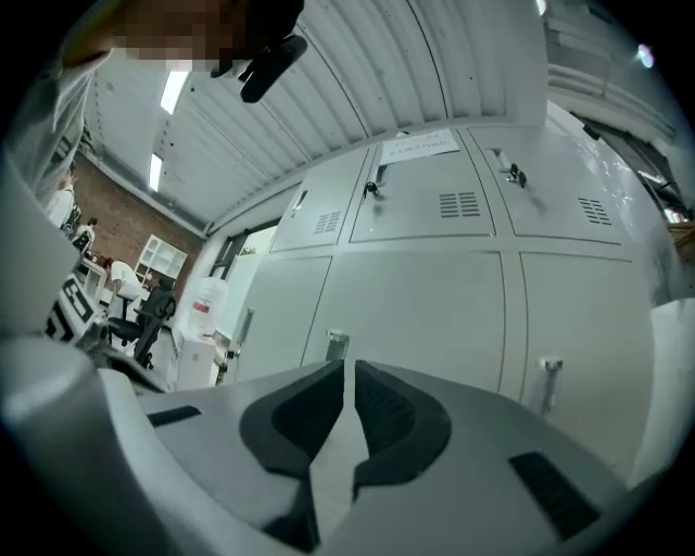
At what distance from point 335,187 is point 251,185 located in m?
2.54

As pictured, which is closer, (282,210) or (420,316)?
(420,316)

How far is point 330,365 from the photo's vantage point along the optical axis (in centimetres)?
10.4

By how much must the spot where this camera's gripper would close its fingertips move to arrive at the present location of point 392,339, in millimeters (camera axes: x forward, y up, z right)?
(109, -31, 66)

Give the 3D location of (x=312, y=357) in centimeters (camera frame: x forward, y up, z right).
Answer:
(26.2, -13.6, -6.4)

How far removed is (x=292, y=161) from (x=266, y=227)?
1.26 meters

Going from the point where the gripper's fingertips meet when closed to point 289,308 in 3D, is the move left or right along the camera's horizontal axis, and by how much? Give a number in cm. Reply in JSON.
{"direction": "left", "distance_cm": 12.1}

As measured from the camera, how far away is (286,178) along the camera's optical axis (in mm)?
1826

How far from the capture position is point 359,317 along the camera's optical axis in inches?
9.91

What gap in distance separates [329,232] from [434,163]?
0.30 m

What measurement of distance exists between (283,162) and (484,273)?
2327 millimetres

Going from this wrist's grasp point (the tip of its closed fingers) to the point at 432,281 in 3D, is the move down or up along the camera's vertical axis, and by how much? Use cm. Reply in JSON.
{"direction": "up", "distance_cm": 4.9}

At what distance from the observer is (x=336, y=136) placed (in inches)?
52.88

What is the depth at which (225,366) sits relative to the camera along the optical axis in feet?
1.08

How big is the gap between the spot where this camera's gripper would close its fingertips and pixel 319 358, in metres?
0.17

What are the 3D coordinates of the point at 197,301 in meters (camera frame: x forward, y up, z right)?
(1.062, -0.186, -1.258)

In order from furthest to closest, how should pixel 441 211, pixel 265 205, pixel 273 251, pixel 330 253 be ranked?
pixel 265 205 > pixel 273 251 > pixel 330 253 > pixel 441 211

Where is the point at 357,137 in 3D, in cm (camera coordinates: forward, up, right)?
(132.1, 139.1, 8.0)

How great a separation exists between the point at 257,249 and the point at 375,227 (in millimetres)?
2634

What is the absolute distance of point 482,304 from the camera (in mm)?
177

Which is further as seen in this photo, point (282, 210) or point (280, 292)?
point (282, 210)

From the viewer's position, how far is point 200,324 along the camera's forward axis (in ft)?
3.41

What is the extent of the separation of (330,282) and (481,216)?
29.2 centimetres

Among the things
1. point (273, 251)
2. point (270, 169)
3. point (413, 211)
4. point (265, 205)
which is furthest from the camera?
point (265, 205)

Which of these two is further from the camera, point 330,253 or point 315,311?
point 330,253

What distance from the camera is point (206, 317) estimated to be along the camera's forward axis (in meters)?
1.08

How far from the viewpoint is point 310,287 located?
1.090 feet
